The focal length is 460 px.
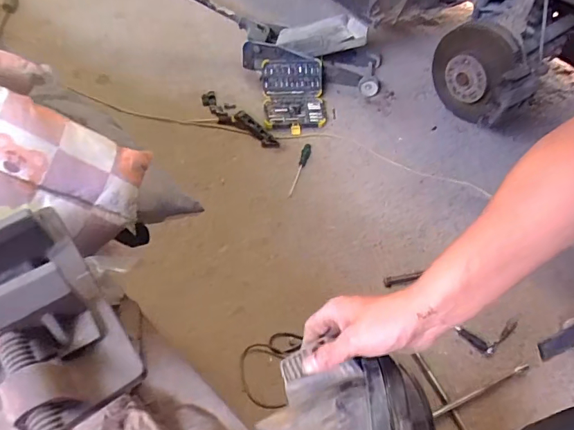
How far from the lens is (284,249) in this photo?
5.003 ft

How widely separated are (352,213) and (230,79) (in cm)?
83.3

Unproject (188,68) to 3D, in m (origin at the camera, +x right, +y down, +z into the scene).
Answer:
(-0.438, -0.656, 2.045)

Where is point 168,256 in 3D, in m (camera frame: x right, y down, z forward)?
(-0.374, 0.130, 1.449)

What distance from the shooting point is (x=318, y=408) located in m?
0.403

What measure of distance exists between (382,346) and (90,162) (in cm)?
49.7

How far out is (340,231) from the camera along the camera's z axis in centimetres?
155.4

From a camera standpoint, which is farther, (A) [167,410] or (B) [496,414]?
(B) [496,414]

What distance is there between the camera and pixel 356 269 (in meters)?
1.468

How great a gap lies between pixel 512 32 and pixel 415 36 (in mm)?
831

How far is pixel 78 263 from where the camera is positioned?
54.6cm

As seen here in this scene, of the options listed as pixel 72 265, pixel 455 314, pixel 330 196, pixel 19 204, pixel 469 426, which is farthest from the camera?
pixel 330 196

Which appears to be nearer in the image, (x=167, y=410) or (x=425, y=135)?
(x=167, y=410)

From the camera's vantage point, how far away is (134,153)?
2.399 ft

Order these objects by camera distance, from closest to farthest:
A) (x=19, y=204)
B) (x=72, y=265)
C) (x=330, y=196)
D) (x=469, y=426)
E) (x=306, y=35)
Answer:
(x=72, y=265), (x=19, y=204), (x=469, y=426), (x=330, y=196), (x=306, y=35)

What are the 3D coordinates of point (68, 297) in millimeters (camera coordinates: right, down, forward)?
(-219, 83, 462)

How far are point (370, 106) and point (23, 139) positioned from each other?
1.533m

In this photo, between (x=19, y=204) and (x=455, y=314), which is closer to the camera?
(x=455, y=314)

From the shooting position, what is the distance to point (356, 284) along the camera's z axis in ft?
4.748

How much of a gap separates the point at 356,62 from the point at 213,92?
0.637m

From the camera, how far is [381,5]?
1615 millimetres

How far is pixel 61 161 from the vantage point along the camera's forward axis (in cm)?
64.4

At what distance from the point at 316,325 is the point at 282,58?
5.320 feet
